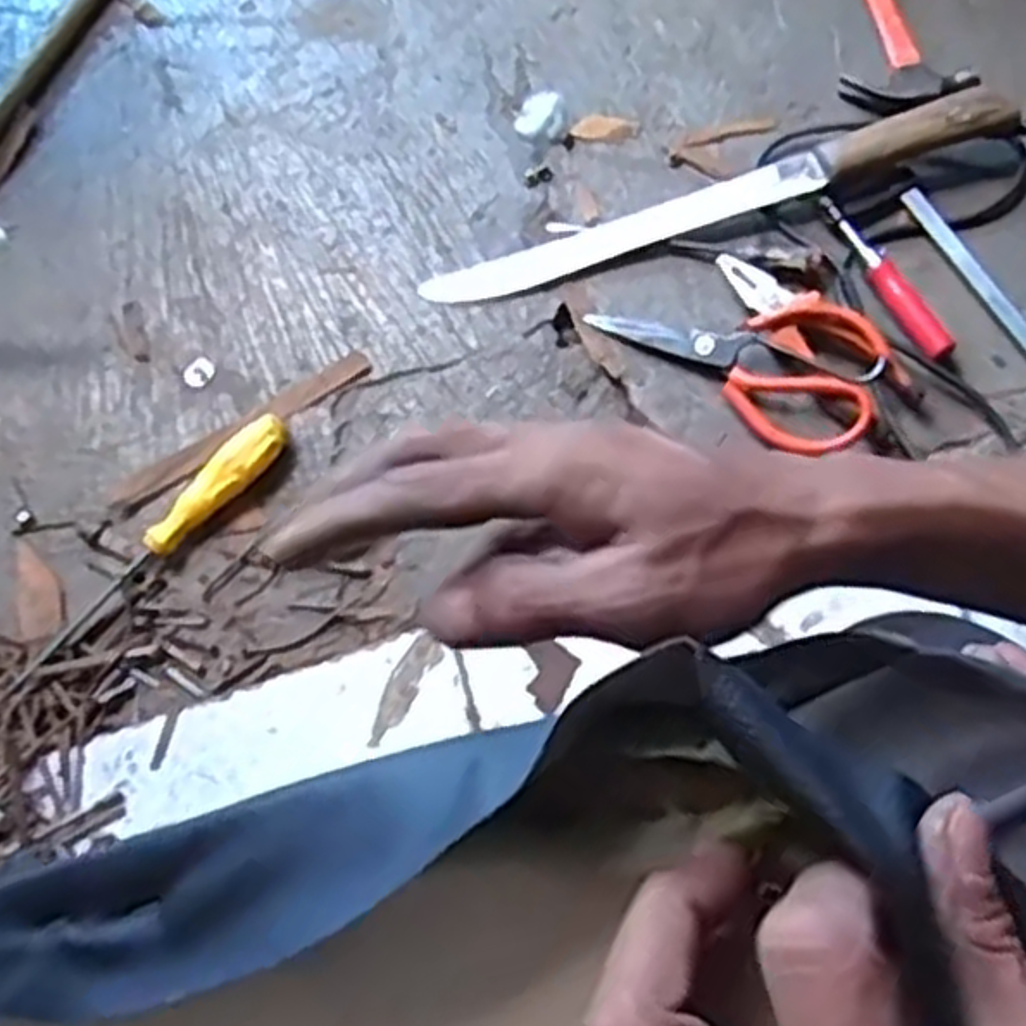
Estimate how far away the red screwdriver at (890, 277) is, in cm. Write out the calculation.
Edges: (826, 207), (951, 362)
Real size parallel to the image plane ≈ 13.9 cm
Size in the image = √((951 − 826)² + (362 − 207)²) = 199 px
Focal length ≈ 1170 px
Distance from the camera = focal length × real size / size in the image = 1170 × 13.9 / 199 = 81.7 cm
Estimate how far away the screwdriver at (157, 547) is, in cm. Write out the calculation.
Edges: (283, 419), (30, 673)
Real size parallel to the image plane ≈ 22.5 cm
Size in the image = √((283 − 30)² + (673 − 419)²) = 359 px
Distance from the camera = focal length × real size / size in the image = 1170 × 22.5 / 359 = 73.3 cm
